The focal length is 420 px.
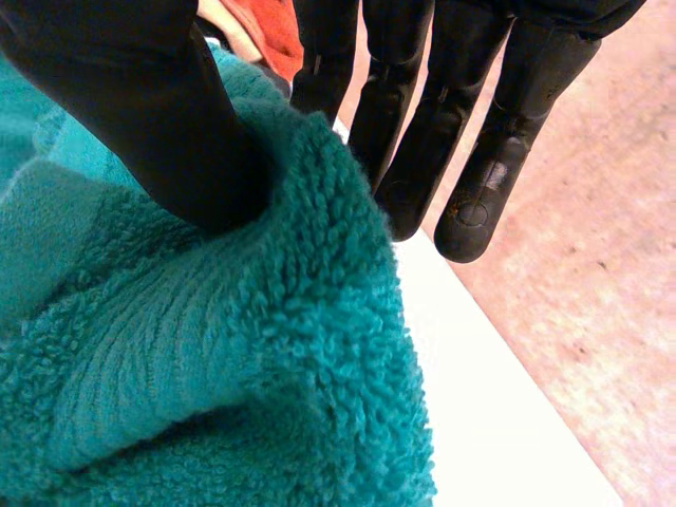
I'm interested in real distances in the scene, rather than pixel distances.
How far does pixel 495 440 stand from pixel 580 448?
0.246 metres

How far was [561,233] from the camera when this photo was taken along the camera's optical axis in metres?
0.575

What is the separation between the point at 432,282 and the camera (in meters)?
0.554

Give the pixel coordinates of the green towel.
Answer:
(210, 371)

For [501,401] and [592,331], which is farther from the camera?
[592,331]

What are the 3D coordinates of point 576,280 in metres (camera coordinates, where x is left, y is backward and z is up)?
(-0.329, -0.563, -0.041)

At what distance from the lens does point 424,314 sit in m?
0.461

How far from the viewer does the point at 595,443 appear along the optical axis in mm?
543

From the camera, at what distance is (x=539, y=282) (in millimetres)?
589

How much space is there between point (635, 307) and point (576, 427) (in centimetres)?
17.8

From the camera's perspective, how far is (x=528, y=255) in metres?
0.599

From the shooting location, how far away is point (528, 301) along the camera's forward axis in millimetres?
597

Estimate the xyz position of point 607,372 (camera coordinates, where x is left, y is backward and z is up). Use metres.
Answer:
(-0.357, -0.538, -0.160)

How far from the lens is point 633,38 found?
534mm

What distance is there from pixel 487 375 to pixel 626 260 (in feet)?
0.806

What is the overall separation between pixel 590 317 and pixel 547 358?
8.1 cm

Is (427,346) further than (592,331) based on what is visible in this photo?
No
